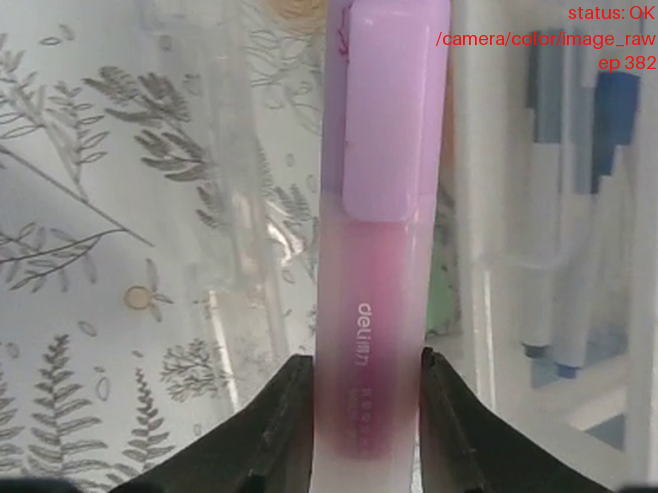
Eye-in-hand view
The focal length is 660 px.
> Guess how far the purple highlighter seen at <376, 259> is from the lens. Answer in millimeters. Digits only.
129
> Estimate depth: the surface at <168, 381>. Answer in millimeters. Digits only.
240
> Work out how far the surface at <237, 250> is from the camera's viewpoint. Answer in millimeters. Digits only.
246
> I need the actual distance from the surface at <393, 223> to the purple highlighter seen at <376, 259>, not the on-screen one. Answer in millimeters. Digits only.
8
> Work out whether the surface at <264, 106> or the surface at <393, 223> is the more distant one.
surface at <264, 106>
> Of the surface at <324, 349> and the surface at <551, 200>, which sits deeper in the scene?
surface at <551, 200>
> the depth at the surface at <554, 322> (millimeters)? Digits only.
215
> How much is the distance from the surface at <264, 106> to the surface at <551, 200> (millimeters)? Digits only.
106
